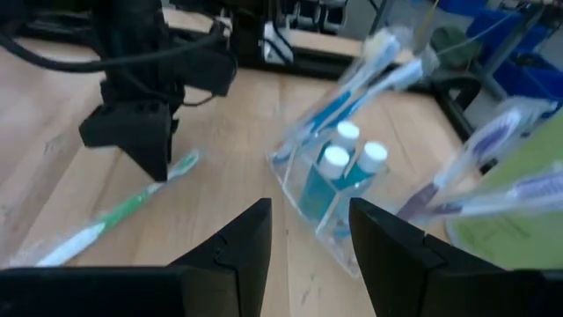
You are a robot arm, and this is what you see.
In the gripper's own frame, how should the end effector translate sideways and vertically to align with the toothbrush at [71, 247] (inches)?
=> Go 7.6 in to the left and 4.0 in down.
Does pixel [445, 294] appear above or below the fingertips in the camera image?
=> Pixel [445, 294] appears below the fingertips in the camera image.
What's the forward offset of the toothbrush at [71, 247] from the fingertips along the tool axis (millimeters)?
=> 105 mm.
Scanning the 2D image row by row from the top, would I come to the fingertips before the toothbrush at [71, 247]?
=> Yes.
